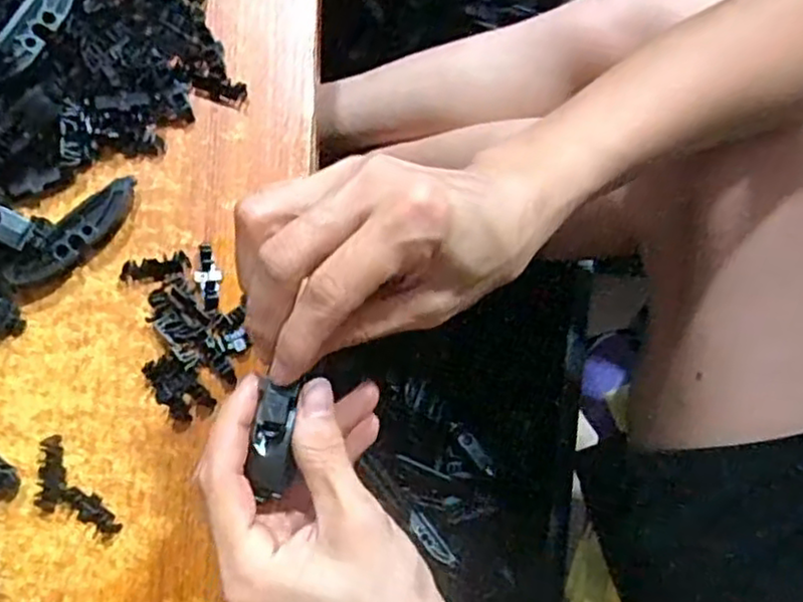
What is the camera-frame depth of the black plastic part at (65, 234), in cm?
36.0
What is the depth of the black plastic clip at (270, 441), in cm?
25.7
